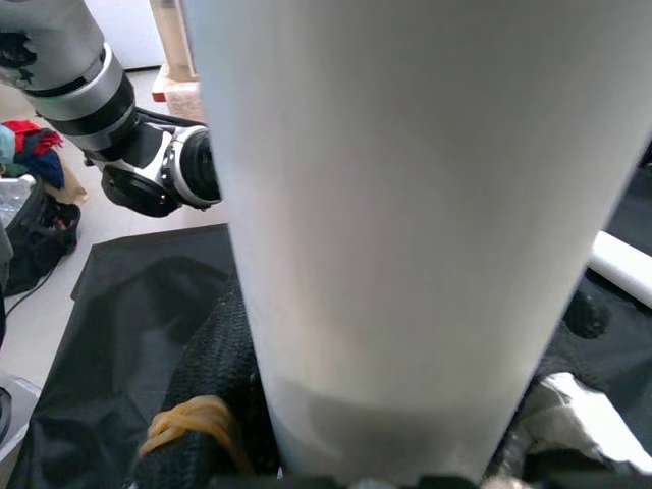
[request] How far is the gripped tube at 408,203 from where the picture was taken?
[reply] Around 4 centimeters.
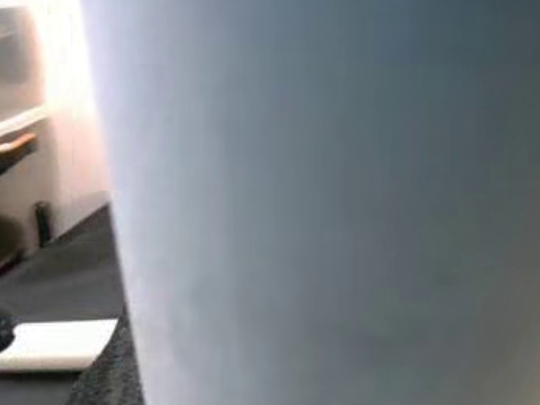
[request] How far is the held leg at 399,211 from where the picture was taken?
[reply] Around 4 centimeters.
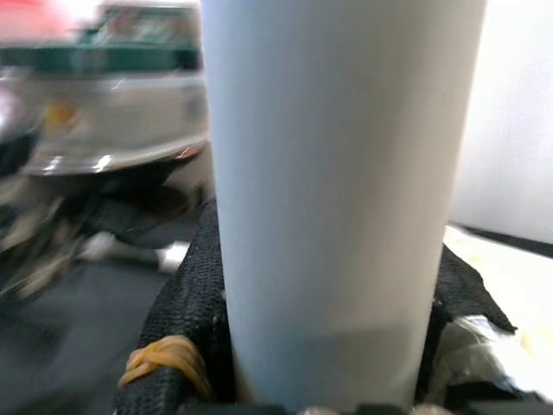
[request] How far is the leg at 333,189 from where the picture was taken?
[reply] Around 5 centimeters.
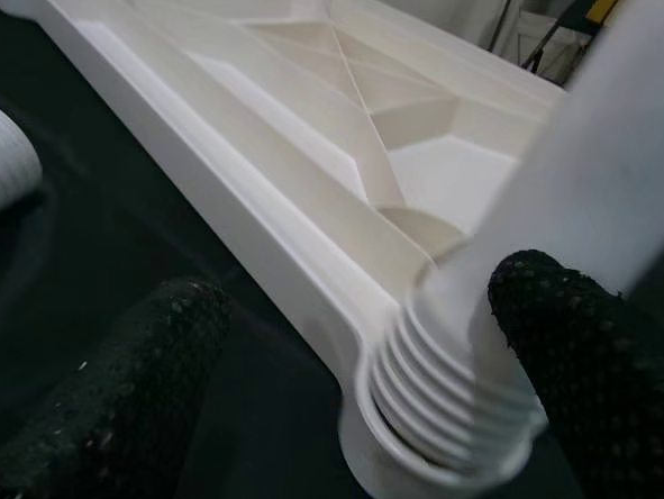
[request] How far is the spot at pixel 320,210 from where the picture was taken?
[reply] Around 20 centimeters.
